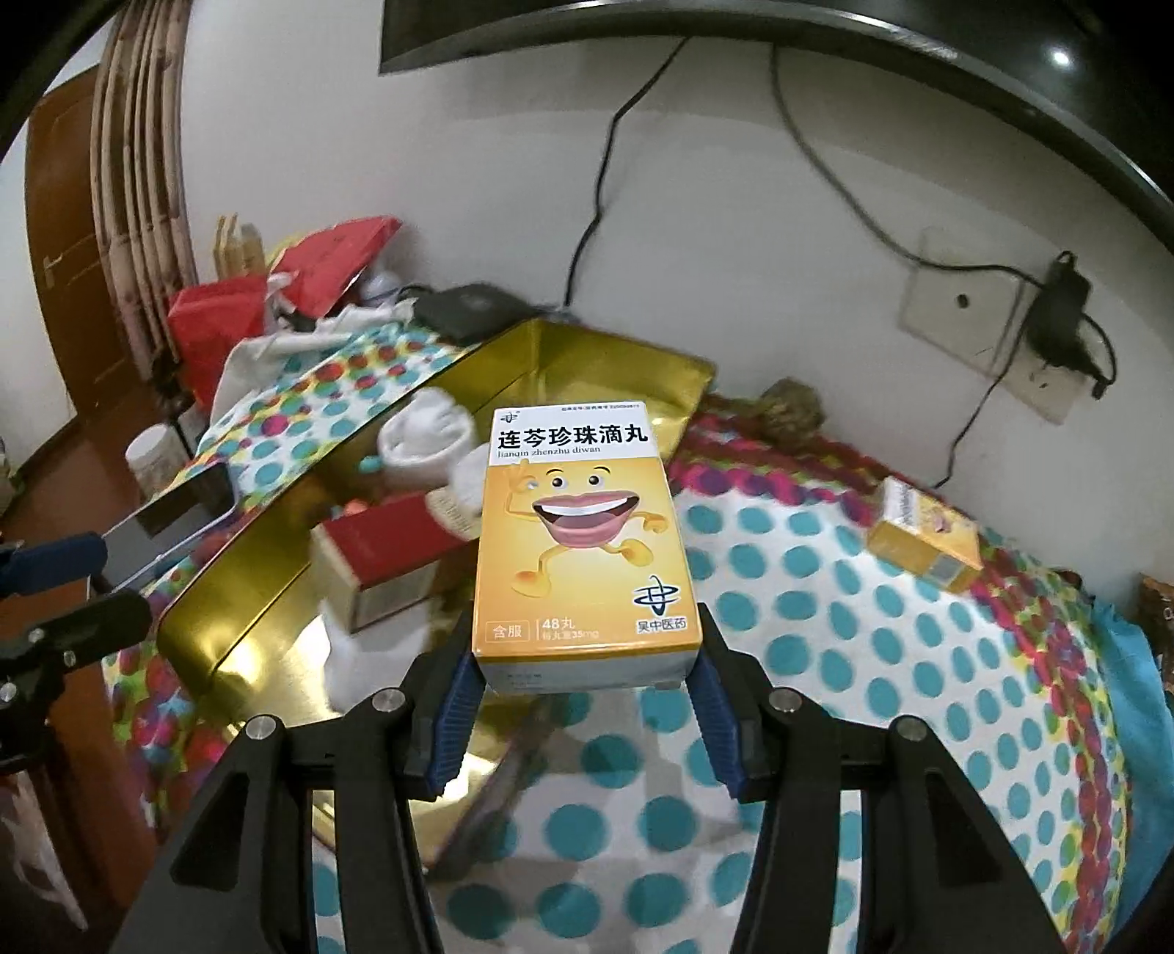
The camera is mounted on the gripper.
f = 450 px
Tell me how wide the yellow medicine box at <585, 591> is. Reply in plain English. Somewhere near 2.0 in.
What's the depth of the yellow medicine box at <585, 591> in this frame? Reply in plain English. 4.0 in or so.
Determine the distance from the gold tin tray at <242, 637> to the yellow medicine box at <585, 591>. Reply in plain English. 7.5 in
